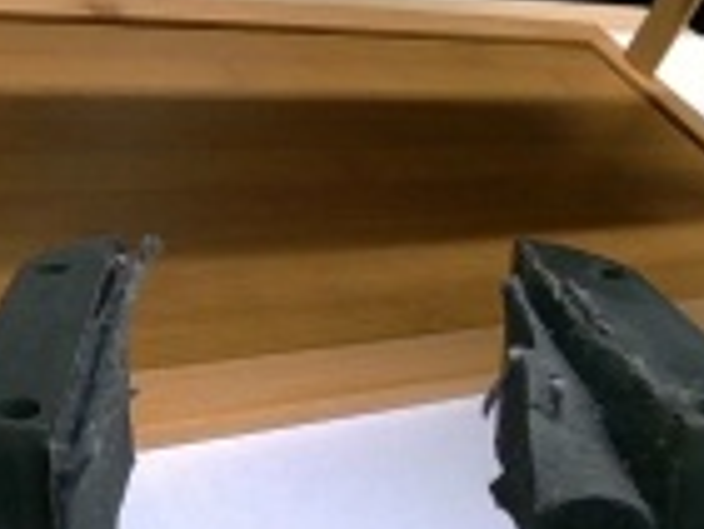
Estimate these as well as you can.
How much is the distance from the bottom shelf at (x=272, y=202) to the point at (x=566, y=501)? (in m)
0.307m
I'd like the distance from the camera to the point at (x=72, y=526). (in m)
0.074m
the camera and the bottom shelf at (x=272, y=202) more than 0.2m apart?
yes
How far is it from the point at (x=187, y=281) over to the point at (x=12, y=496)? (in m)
0.262m
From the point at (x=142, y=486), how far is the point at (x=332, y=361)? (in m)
0.074m
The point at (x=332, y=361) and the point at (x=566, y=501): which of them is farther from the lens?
the point at (x=332, y=361)
